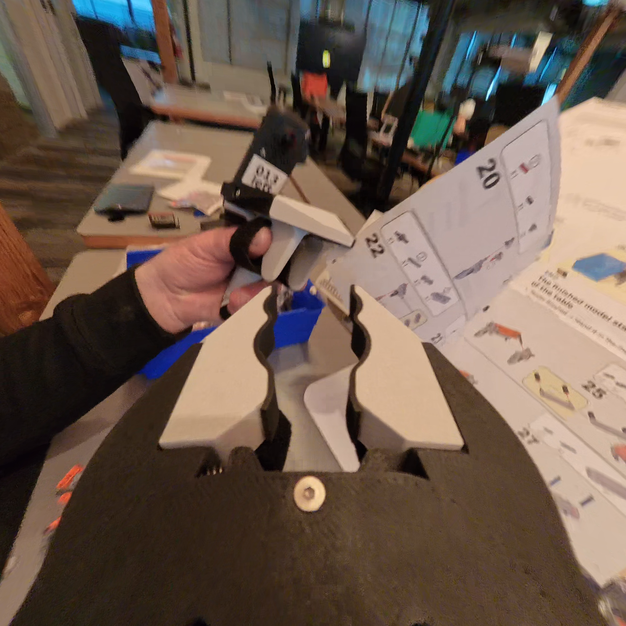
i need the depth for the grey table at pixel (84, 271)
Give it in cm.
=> About 53.2 centimetres.
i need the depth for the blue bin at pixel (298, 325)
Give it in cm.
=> About 43.7 centimetres.
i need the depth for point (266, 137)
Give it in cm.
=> About 23.8 centimetres.
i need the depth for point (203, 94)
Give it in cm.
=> About 187.8 centimetres.
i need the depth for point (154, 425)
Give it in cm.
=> About 6.5 centimetres.
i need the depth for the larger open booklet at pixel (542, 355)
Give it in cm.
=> About 21.5 centimetres.
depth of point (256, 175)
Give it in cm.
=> About 25.5 centimetres.
